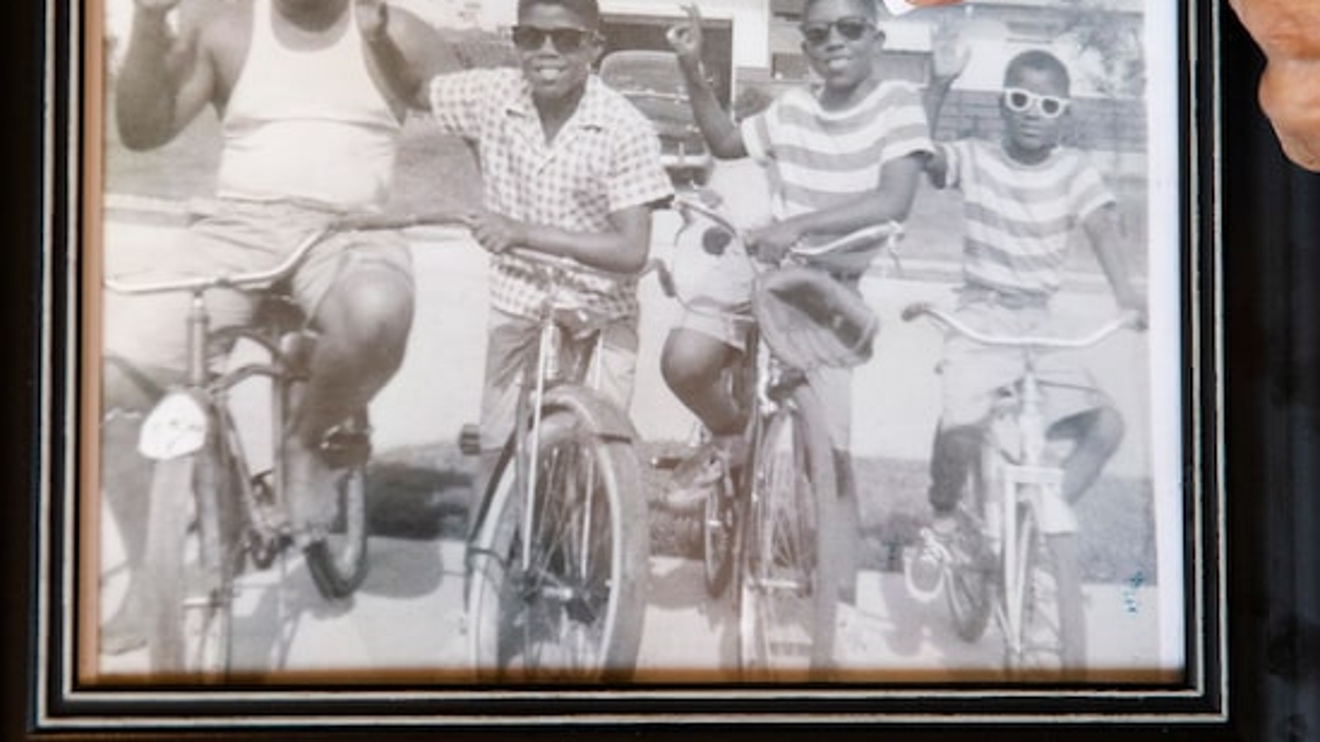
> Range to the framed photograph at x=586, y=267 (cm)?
It's 46.3 centimetres away.
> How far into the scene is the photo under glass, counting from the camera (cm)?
Roughly 46.4 centimetres.
